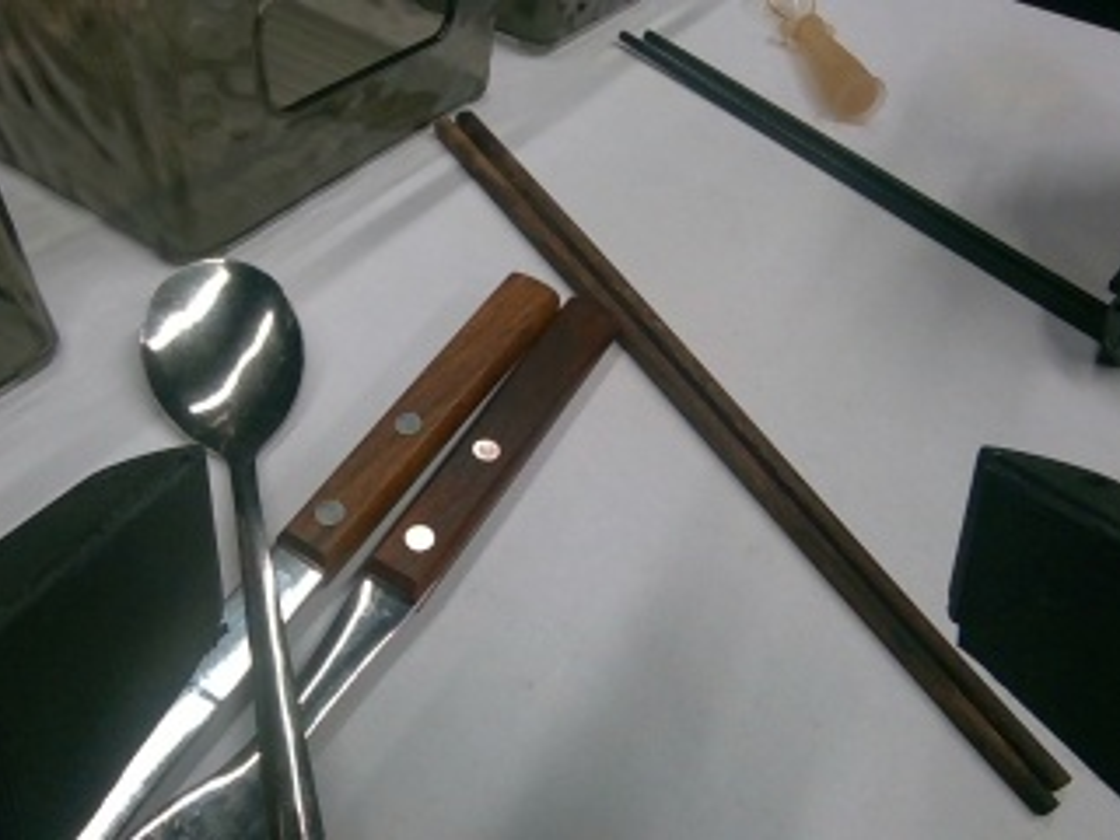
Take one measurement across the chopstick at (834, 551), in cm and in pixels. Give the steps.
Real span ~ 24.7 cm
Endpoints: (450, 120), (1055, 799)
Span in pixels = sqrt((1055 - 450)**2 + (799 - 120)**2) = 909 px
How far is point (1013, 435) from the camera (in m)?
0.206
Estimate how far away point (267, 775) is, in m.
0.122
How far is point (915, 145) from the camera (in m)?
0.314
